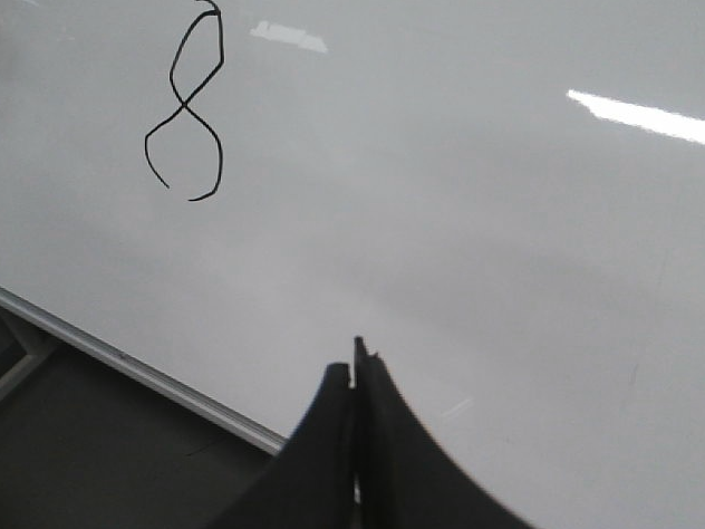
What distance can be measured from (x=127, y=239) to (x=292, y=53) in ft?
0.681

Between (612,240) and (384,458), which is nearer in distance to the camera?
(384,458)

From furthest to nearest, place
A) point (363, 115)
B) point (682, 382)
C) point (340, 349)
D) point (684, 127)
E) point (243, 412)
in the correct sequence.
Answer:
1. point (243, 412)
2. point (340, 349)
3. point (363, 115)
4. point (682, 382)
5. point (684, 127)

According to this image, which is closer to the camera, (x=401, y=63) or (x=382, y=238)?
(x=401, y=63)

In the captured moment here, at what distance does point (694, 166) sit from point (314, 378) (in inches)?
10.63

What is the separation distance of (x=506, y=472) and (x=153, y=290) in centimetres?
29.9

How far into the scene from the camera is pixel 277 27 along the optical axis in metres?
0.360

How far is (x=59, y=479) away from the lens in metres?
0.983

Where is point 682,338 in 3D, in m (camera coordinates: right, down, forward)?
(0.176, 0.040, 0.299)

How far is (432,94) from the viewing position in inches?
12.90

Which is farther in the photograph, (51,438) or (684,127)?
(51,438)

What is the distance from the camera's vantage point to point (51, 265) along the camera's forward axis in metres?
0.493

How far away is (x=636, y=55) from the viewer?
283mm

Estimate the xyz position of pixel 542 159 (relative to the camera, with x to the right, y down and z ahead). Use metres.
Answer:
(0.107, -0.059, 0.310)

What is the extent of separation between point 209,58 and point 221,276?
15.7 cm

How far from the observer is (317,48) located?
0.352 metres

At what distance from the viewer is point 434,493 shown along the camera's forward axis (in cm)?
6.9

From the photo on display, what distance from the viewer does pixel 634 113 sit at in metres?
0.288

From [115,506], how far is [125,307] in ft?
1.947

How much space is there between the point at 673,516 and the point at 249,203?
0.327 metres

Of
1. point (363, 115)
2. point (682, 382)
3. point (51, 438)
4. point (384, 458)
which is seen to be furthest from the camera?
point (51, 438)

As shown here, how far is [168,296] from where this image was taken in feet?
1.461

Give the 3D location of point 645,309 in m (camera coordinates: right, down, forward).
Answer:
(0.159, 0.024, 0.303)
